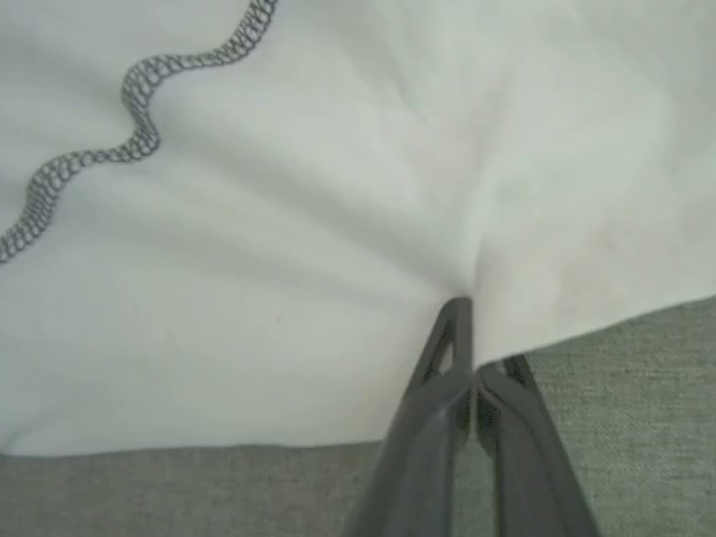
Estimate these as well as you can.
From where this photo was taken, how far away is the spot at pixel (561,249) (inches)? Approximately 4.0in
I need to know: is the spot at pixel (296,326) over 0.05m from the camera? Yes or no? Yes
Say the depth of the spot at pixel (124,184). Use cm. Approximately 12.9cm
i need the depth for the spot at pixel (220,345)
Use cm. Approximately 12.6cm
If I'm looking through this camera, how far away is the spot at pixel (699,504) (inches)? Approximately 3.5in
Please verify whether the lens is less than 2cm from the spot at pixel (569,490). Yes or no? No
